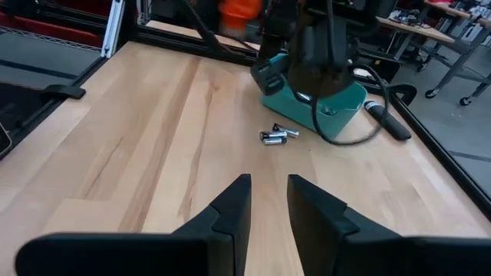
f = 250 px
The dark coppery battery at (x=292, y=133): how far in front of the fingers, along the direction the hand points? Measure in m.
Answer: 0.343 m.
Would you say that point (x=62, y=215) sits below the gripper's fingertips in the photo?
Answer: Yes.
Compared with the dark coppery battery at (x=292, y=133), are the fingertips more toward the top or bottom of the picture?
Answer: Bottom.
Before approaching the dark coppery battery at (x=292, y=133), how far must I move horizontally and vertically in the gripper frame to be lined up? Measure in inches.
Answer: 2.9 in right, then 3.8 in down.
